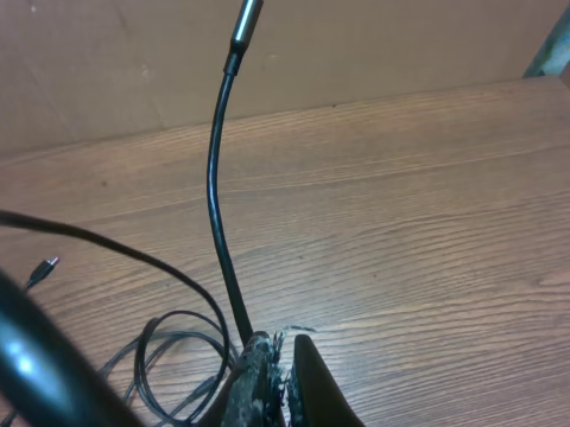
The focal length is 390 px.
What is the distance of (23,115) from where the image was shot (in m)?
0.588

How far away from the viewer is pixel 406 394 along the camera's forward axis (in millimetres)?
430

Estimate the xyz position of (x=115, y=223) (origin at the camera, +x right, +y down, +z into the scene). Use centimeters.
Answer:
(-24.6, 1.5, 56.2)

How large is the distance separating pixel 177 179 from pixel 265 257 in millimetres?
196

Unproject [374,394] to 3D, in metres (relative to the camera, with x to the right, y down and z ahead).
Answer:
(0.101, 0.204, 0.431)

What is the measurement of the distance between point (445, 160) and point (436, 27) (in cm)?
20.9

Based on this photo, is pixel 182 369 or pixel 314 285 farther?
pixel 314 285

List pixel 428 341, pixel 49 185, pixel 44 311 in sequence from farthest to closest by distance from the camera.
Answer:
pixel 49 185 → pixel 44 311 → pixel 428 341

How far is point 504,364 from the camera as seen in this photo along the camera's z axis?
44.3cm

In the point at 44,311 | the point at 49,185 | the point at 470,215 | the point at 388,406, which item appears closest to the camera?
the point at 388,406

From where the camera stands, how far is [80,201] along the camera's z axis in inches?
23.01

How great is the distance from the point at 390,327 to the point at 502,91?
0.504m

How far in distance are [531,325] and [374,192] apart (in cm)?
26.3

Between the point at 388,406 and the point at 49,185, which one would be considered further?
the point at 49,185

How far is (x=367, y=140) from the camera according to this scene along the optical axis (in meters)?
0.636

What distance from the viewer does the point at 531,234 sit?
53.4cm

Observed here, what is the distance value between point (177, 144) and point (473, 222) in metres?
0.476

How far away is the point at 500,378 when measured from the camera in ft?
1.428

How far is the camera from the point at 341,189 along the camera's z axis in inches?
23.00

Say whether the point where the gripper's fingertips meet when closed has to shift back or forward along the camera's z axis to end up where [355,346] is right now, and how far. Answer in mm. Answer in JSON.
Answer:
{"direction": "forward", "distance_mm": 364}

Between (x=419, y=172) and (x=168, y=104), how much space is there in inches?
16.36

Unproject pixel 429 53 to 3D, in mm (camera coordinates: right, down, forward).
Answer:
(240, -266, 634)

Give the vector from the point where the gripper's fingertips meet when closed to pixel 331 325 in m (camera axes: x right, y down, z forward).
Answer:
(0.057, 0.104, 0.379)

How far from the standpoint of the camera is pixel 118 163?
2.045 ft

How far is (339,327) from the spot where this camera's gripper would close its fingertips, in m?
0.397

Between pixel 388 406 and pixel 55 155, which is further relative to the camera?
pixel 55 155

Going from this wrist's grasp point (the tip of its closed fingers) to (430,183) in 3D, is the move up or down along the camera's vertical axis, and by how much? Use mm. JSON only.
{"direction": "up", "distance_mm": 81}
